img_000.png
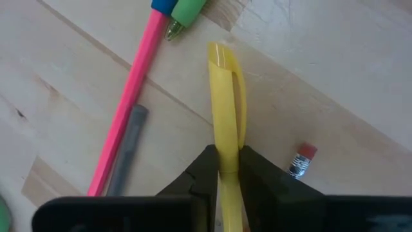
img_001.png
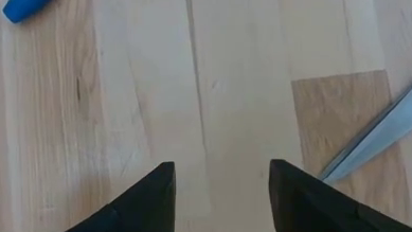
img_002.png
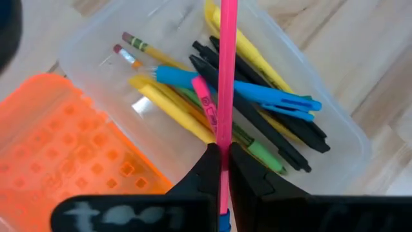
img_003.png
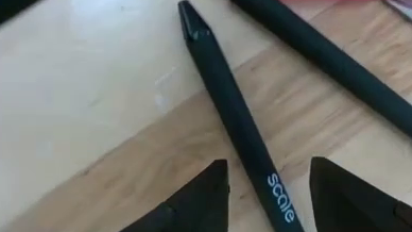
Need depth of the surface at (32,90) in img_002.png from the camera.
That's 14.7cm.
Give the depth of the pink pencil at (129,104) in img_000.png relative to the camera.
About 11.8cm.
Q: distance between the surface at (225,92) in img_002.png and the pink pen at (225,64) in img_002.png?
About 1.2cm, straight-line.
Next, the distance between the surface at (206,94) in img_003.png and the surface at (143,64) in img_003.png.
~2.3cm
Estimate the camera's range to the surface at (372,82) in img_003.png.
About 11.9cm from the camera.
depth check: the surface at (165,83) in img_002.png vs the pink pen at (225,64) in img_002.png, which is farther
The surface at (165,83) in img_002.png, I'd say.
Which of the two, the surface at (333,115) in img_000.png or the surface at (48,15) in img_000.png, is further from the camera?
It would be the surface at (48,15) in img_000.png.
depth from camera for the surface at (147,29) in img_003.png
That's 11.5cm.
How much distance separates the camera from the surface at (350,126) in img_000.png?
9.6cm from the camera.
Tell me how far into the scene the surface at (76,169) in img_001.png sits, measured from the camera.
Close to 15.0cm.
